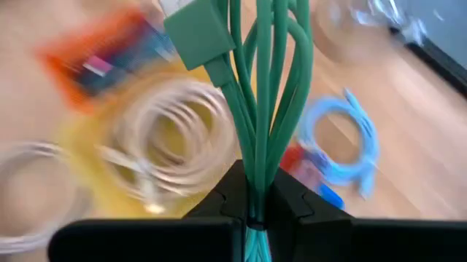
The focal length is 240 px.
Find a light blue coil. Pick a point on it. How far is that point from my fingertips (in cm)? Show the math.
Where the fingertips would meet: at (255, 170), depth ≈ 10.9 cm
Light blue coil: at (341, 174), depth ≈ 36.1 cm
Forward = object depth - fingertip depth = 36.1 - 10.9 = 25.2 cm
Right of the fingertips ≈ 15.5 cm
Down from the fingertips ≈ 4.9 cm
Straight-line distance = sqrt(forward^2 + right^2 + down^2) = sqrt(25.2^2 + 15.5^2 + 4.9^2) = 30.0 cm
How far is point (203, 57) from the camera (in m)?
0.077
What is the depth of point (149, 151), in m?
0.348
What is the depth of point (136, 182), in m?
0.316
